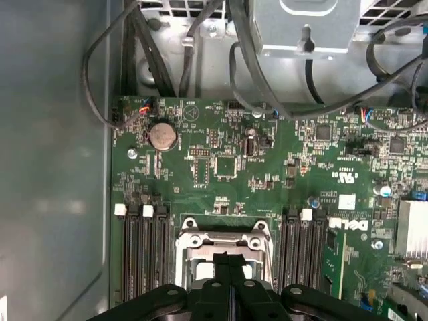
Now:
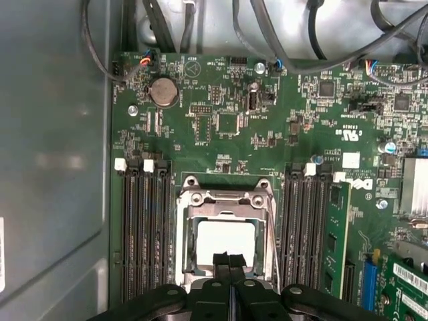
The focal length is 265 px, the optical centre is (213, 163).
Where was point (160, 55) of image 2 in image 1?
[159, 99]
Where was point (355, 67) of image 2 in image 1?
[351, 113]
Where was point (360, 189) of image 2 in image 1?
[355, 230]
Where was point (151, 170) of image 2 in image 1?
[150, 215]
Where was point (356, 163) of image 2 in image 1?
[352, 205]
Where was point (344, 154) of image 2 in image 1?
[340, 195]
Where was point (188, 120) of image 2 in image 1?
[186, 162]
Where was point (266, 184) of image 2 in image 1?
[263, 226]
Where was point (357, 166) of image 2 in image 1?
[353, 208]
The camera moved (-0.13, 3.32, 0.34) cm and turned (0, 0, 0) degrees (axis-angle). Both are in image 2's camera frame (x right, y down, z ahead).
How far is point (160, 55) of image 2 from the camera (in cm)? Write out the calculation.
Match in image 1: (159, 99)
Lens distortion: small
Without the rotation = (159, 99) rotated by (0, 0, 0) degrees = (159, 99)
Disparity in y = 99 − 55 = 44 px
Pixels from centre = 99 − 163 = -64 px
Depth = (focal length × move down − pixels from centre × move ahead) ÷ disparity = (265 × 3.32 − (-64) × 0.34) ÷ 44 = (879.8 − (-21.76)) ÷ 44 = 901.56 ÷ 44 = 20.5 cm
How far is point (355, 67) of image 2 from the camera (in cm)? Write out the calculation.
Match in image 1: (351, 113)
Lens distortion: small
Without the rotation = (351, 113) rotated by (0, 0, 0) degrees = (351, 113)
Disparity in y = 113 − 67 = 46 px
Pixels from centre = 113 − 163 = -50 px
Depth = (focal length × move down − pixels from centre × move ahead) ÷ disparity = (265 × 3.32 − (-50) × 0.34) ÷ 46 = (879.8 − (-17)) ÷ 46 = 896.8 ÷ 46 = 19.5 cm
